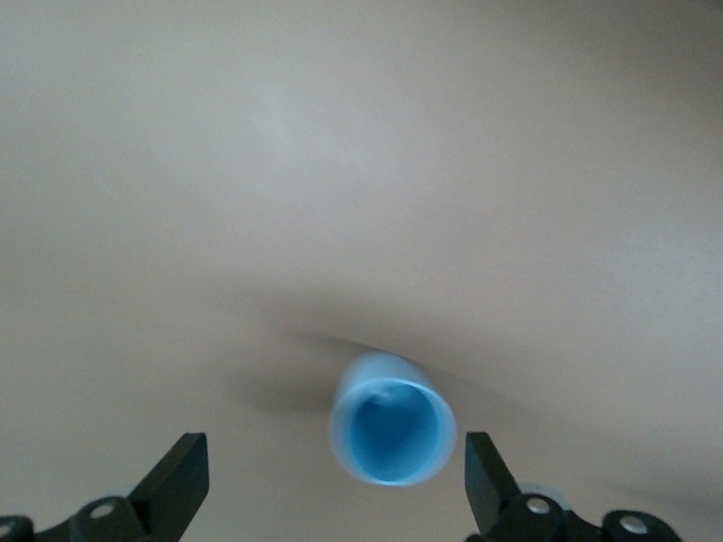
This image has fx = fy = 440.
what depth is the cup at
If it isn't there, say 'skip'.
Approx. 0.392 metres.

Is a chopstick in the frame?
No.

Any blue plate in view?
No.

